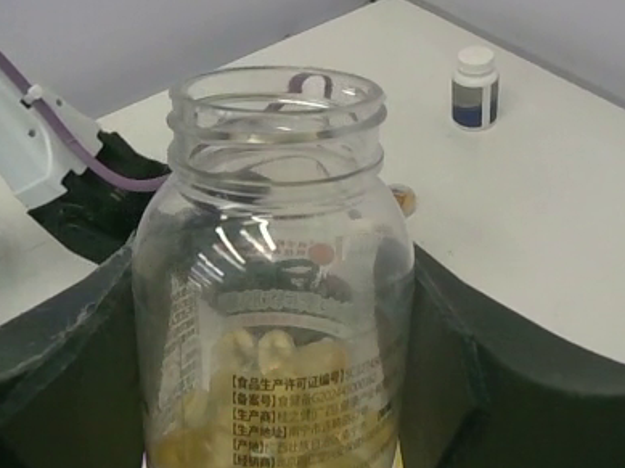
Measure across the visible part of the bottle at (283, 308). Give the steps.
Real size: about 4.7 cm
Edges: (135, 308), (408, 308)
Size in the image = 408 - 135 = 273 px
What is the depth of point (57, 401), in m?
0.074
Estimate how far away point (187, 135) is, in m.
0.098
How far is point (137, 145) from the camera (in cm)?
81.8
